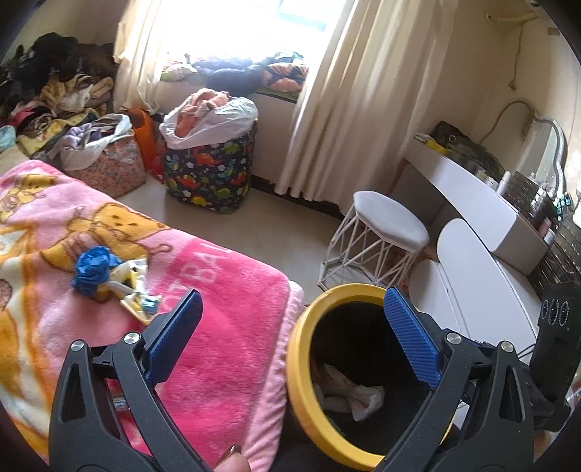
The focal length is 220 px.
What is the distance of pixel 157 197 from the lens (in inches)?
45.19

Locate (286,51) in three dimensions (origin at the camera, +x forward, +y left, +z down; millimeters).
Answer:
(1151, 29, -1206)

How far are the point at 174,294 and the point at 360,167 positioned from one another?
1204 millimetres

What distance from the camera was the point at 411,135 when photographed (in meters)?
1.061

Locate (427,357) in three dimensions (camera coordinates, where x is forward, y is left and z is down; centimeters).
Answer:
(6.1, -5.0, 4.7)

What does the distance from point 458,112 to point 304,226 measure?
1257 mm

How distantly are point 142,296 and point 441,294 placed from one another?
777 millimetres

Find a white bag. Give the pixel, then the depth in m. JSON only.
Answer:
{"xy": [348, 392], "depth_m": 0.332}

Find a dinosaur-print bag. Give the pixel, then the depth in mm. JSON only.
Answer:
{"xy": [210, 170], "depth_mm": 1007}

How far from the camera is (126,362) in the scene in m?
0.050

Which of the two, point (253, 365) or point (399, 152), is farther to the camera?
point (399, 152)

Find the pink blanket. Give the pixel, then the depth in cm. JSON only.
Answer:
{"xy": [225, 326], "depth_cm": 23.6}

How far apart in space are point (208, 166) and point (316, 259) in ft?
2.347

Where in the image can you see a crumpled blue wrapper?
(92, 267)

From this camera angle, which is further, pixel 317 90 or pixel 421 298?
pixel 317 90

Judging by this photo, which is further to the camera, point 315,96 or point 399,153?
point 399,153

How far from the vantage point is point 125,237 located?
26.5 centimetres

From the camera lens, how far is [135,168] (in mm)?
1088

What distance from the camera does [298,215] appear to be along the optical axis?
4.663 ft

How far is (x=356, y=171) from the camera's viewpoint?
1.248m

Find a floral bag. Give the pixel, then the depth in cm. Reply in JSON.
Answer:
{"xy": [109, 163], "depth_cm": 87.0}

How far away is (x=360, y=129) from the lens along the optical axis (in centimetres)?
111.3

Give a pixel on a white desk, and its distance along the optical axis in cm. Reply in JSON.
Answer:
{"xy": [472, 188], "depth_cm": 56.4}
